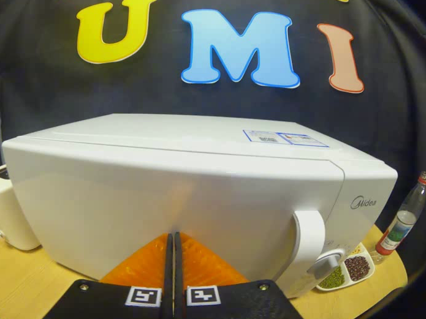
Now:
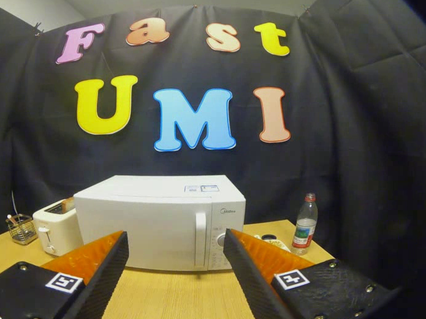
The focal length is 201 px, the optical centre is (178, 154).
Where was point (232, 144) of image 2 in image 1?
[295, 82]
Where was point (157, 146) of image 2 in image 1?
[185, 76]
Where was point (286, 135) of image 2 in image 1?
[359, 86]
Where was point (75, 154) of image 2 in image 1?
[71, 94]
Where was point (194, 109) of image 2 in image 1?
[239, 33]
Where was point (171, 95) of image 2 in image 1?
[206, 15]
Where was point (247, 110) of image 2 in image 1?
[311, 44]
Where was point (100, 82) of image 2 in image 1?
[108, 5]
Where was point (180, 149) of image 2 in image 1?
[218, 82]
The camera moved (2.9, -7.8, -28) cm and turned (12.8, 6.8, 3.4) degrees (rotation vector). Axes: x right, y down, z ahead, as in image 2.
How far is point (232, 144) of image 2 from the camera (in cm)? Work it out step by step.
In image 1: (295, 82)
Lens distortion: too large to triangulate
Depth ≈ 81.2 cm
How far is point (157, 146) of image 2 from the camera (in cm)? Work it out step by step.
In image 1: (185, 76)
Lens distortion: too large to triangulate
Depth ≈ 83.3 cm
